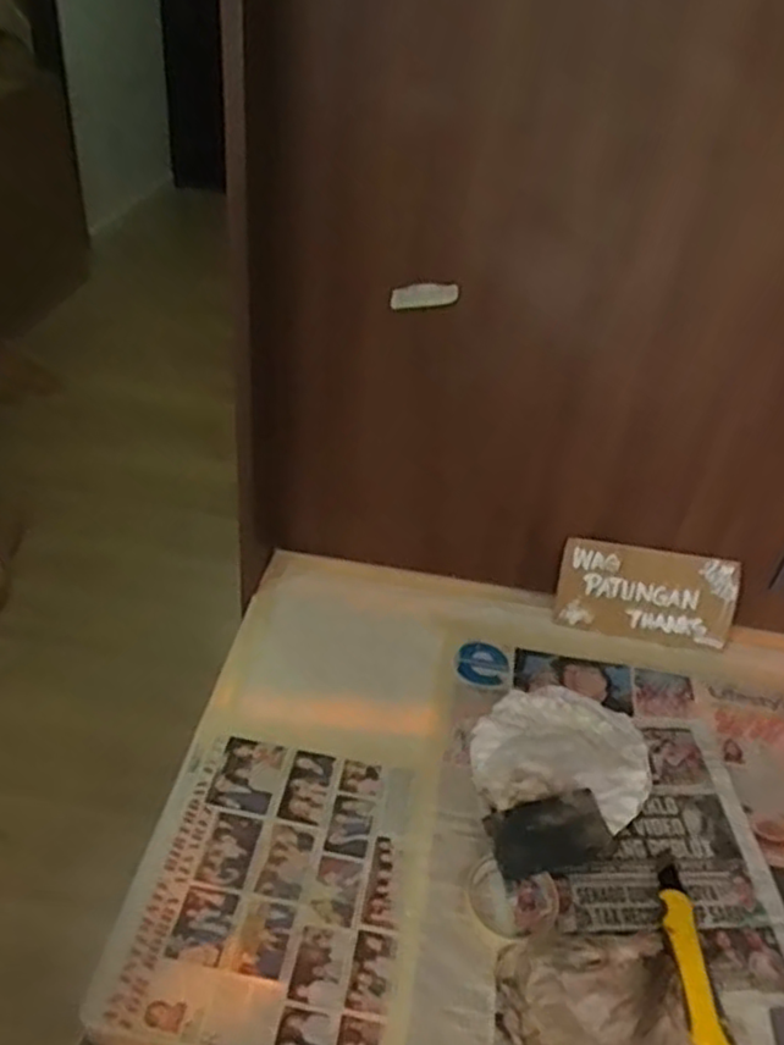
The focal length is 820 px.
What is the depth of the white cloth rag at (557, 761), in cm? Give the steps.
Opposite edges: (469, 760), (649, 760)
Physical size ≈ 19.6 cm
Apparent size = 649 - 469 = 180 px
Depth = focal length * physical size / apparent size = 820 * 19.6 / 180 = 89.3 cm
